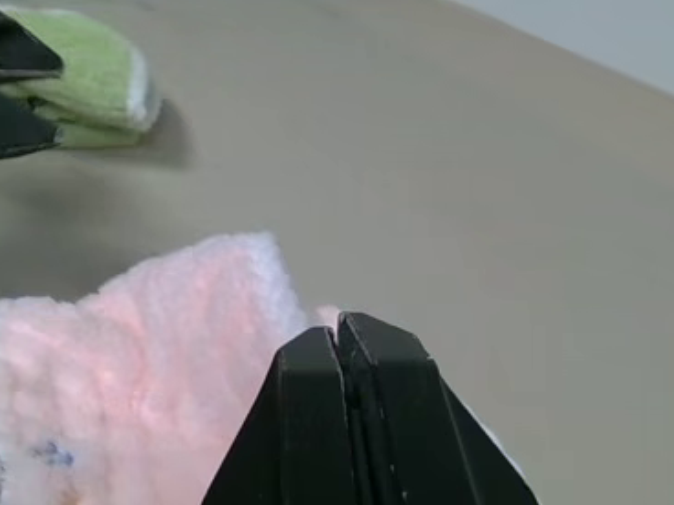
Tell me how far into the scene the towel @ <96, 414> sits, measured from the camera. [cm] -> Around 18 centimeters.
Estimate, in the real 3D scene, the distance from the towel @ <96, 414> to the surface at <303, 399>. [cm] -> I'd say 13 centimeters.
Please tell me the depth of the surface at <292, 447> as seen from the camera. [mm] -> Maybe 66 millimeters.
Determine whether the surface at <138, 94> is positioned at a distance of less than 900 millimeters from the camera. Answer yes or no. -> Yes.
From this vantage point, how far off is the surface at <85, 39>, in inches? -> 16 inches or so.
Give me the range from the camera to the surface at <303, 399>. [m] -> Roughly 0.07 meters.
